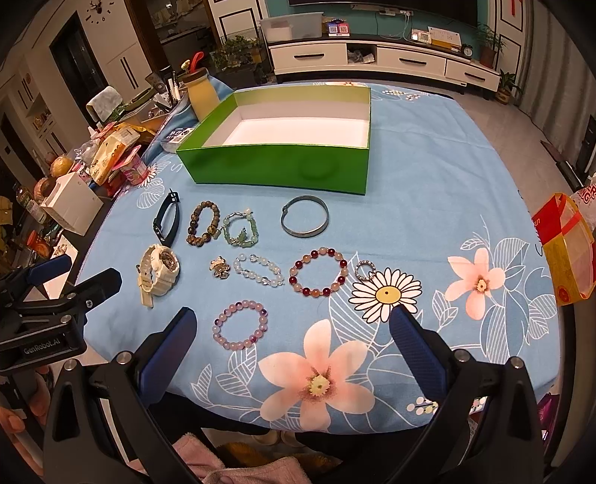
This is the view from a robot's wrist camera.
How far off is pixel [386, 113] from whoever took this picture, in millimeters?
Around 397 millimeters.
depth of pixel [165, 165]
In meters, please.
Around 0.407 meters.
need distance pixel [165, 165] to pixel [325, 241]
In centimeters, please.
Around 37.8 centimeters.
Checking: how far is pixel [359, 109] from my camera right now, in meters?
Around 0.365 meters.
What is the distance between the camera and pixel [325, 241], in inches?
Around 10.2 inches.
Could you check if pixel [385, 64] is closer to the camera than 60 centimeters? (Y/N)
N.
